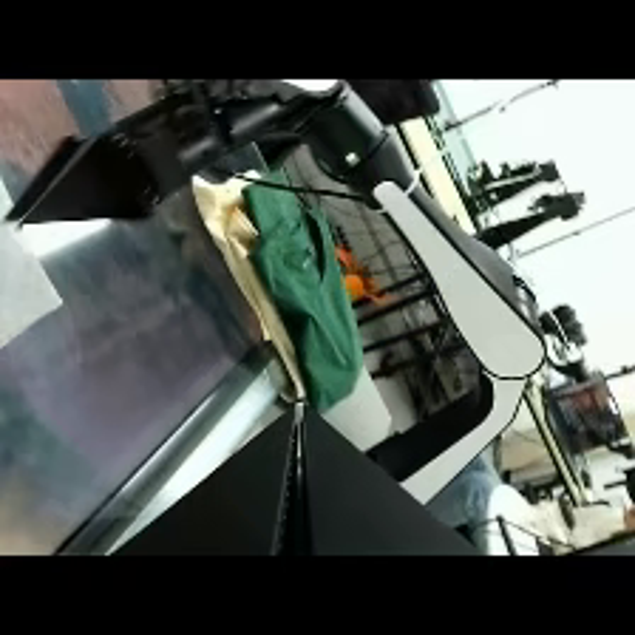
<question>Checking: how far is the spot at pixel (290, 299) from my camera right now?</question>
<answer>about 94.1 cm</answer>
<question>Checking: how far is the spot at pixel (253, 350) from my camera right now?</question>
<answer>about 95.0 cm</answer>
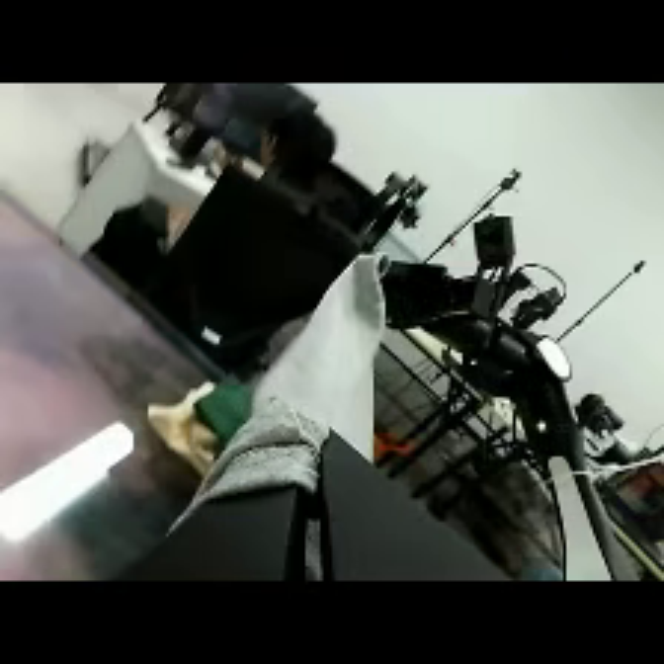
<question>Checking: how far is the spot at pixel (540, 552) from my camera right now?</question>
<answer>about 394.3 cm</answer>
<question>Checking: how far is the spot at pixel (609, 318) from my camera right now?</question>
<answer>about 440.4 cm</answer>
